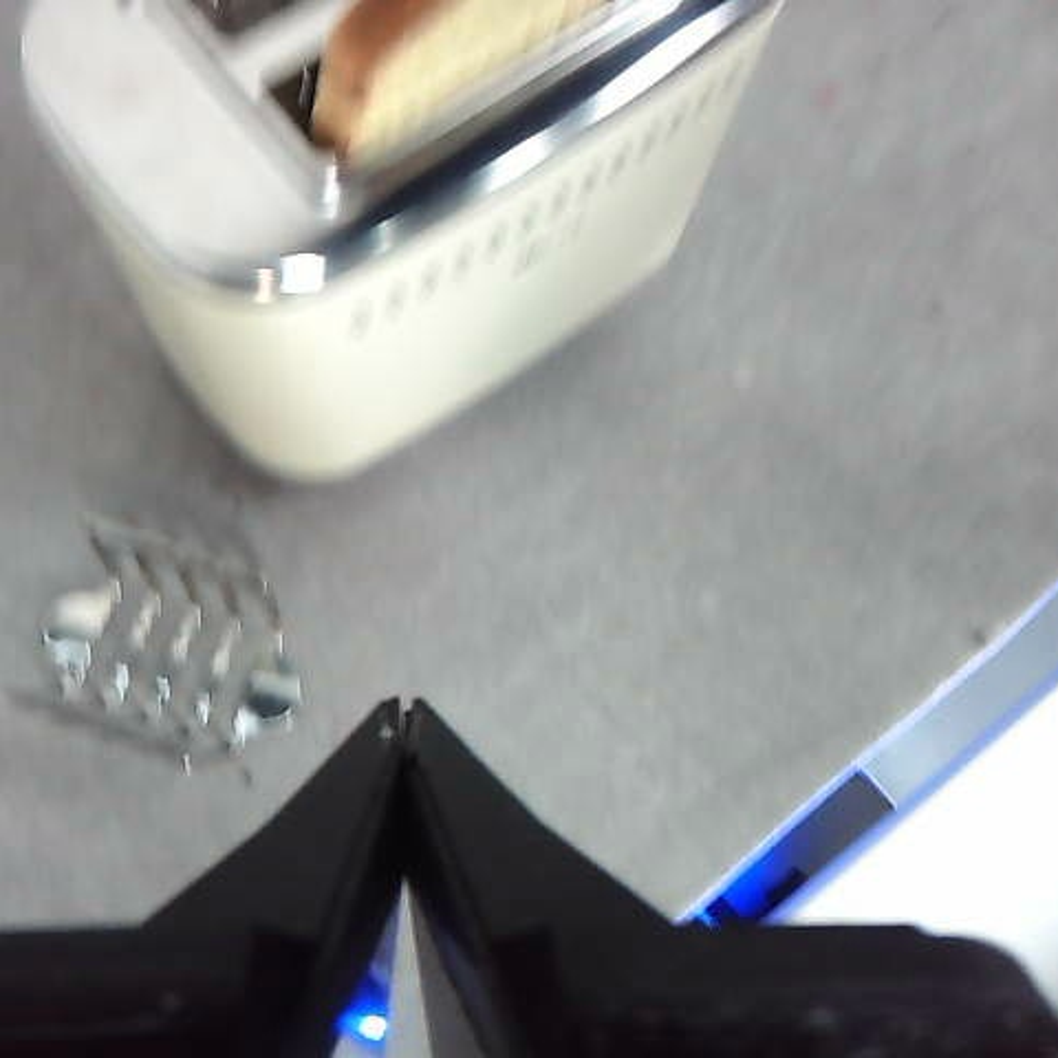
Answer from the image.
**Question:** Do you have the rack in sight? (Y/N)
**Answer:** Y

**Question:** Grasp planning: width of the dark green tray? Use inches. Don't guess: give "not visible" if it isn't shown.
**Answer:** not visible

